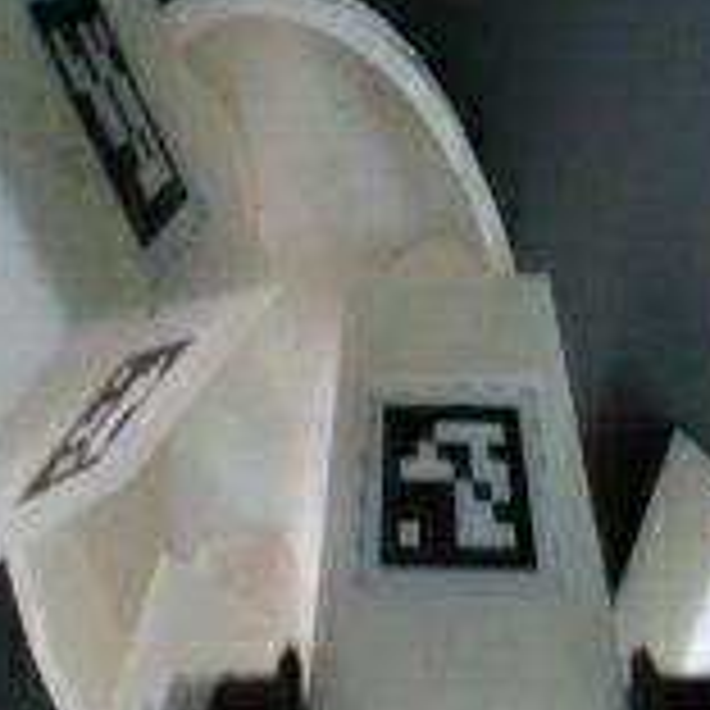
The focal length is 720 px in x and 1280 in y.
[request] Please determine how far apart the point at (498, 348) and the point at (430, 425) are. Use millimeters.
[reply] 14 millimetres.
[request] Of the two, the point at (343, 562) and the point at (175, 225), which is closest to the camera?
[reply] The point at (343, 562).
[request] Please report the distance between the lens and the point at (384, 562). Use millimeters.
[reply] 76 millimetres.
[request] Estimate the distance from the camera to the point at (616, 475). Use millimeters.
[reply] 160 millimetres.
